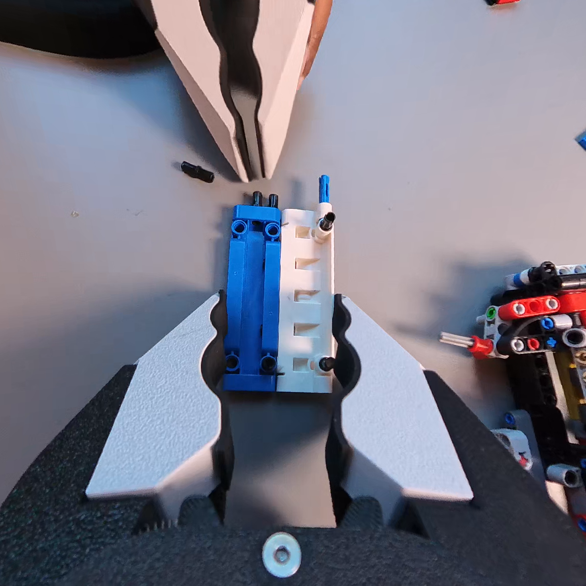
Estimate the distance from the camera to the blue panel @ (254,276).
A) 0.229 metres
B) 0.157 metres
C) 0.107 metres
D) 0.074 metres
B) 0.157 metres
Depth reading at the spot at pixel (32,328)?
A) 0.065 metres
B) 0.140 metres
B) 0.140 metres
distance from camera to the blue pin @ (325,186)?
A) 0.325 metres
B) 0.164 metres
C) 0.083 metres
B) 0.164 metres
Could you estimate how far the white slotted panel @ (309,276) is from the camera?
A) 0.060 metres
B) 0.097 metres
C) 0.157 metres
C) 0.157 metres
